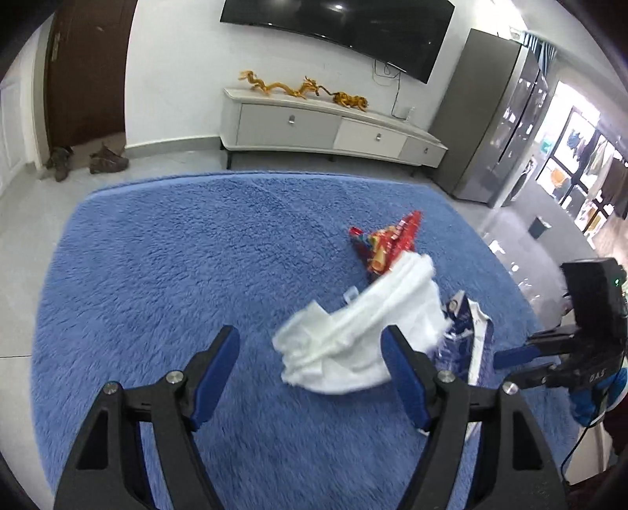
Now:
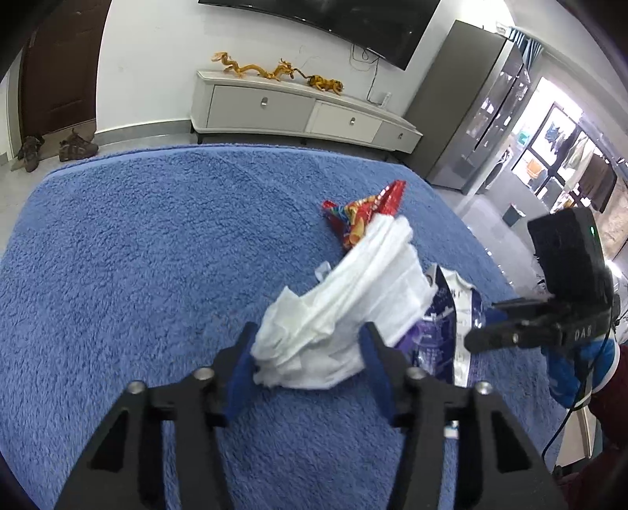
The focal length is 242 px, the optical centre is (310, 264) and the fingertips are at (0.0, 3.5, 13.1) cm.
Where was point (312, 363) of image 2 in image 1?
[332, 370]
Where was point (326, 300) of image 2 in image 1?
[349, 317]
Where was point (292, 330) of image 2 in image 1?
[316, 337]
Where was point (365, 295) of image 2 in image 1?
[384, 318]
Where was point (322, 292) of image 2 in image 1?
[348, 312]
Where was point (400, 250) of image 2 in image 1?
[421, 284]
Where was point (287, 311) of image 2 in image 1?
[312, 320]
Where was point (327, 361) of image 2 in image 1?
[345, 370]
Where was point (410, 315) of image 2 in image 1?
[426, 341]
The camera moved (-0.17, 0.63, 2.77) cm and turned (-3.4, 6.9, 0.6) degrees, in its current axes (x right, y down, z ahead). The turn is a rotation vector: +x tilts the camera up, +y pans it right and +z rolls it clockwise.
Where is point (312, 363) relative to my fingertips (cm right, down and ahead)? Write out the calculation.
Match in image 1: (332, 370)
Lens distortion: too large to triangulate
Depth by eye: about 11.6 cm
Right of the camera: about 0.1 cm
Down from the camera: about 5.0 cm
Offset = (right, down, depth) - fingertips = (0.1, 5.0, 11.6) - (0.0, 3.5, 13.1) = (0.1, 1.5, -1.5) cm
Between the fingers? maybe
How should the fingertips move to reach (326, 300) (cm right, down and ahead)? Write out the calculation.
Match in image 1: (349, 317)
Lens distortion: small
Corrected for the turn = (349, 317) rotated by (3.4, -6.9, -0.6) degrees = (320, 301)
Parallax in x = 320 - 326 = -6 px, too small to triangulate
Depth by eye: about 11.6 cm
Right of the camera = (x - centre x) * depth / focal length = (326 - 310) * 11.6 / 242 = 0.8 cm
Down from the camera = (y - centre y) * depth / focal length = (300 - 264) * 11.6 / 242 = 1.7 cm
Offset = (right, down, depth) - fingertips = (0.8, 1.7, 11.6) - (0.0, 3.5, 13.1) = (0.8, -1.8, -1.5) cm
Between the fingers? no
